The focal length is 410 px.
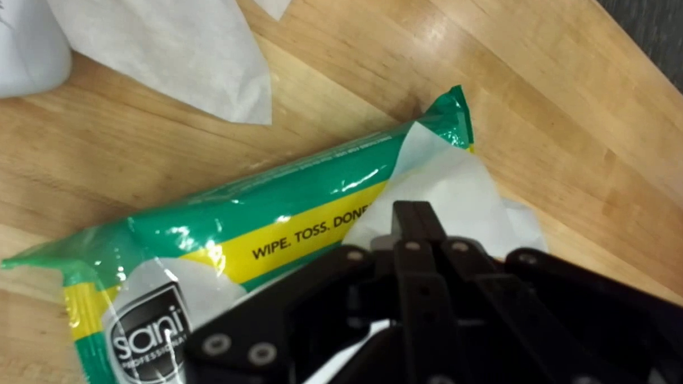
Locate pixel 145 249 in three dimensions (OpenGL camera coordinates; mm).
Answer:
(-77, -23, -163)

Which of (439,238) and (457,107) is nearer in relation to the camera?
(439,238)

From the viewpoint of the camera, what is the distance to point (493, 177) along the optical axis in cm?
30.0

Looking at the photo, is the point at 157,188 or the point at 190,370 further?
the point at 157,188

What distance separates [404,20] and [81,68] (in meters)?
0.178

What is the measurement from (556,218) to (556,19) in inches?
6.06

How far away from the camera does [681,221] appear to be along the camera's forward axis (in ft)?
1.377

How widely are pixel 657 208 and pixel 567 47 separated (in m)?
0.197

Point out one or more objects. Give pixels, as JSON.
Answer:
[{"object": "white wipe", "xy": [458, 188]}]

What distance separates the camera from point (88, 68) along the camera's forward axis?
18.6cm

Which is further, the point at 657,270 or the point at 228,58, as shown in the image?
the point at 657,270

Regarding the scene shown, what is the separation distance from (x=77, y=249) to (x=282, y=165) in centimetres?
9.5

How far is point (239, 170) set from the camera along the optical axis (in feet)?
0.721

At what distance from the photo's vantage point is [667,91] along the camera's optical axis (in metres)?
0.387

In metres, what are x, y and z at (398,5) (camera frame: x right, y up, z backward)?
(0.034, 0.114, -0.251)

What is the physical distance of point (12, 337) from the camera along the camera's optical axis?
18.3cm

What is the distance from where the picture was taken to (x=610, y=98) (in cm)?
34.9

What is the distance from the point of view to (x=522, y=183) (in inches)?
12.33
